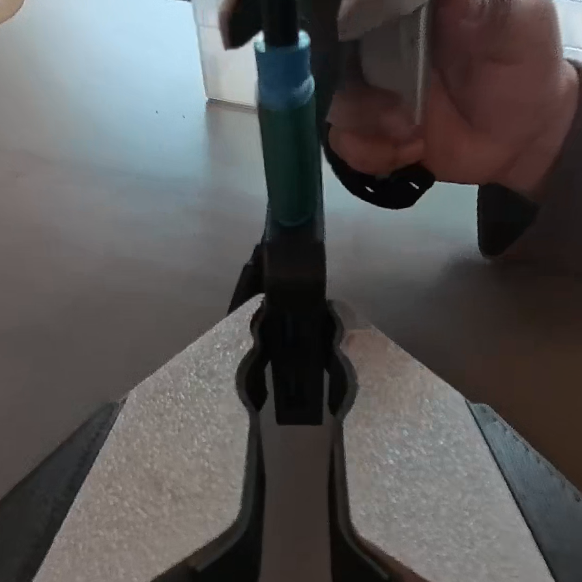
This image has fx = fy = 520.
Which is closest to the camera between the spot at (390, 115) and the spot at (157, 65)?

spot at (390, 115)

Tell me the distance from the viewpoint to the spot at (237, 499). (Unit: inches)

2.9

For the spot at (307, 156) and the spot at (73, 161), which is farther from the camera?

spot at (73, 161)

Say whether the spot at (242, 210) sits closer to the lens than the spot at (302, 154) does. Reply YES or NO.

NO

